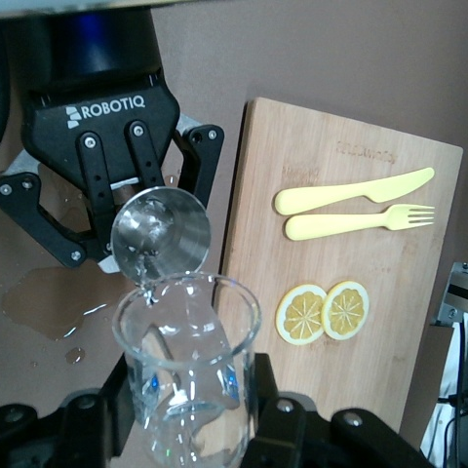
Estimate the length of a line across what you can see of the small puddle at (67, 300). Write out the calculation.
True size ≈ 5.2 cm
Endpoints: (47, 268), (82, 322)
Size in the image = √((82 - 47)² + (322 - 268)²) = 64 px
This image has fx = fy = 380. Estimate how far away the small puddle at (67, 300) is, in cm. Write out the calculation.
Depth = focal length × true size / size in the image = 380 × 5.2 / 64 = 30.9 cm
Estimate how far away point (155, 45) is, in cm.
17.5
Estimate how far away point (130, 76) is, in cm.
16.7
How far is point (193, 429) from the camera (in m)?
0.135
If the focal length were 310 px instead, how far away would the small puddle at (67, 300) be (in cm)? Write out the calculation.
Depth = focal length × true size / size in the image = 310 × 5.2 / 64 = 25.2 cm
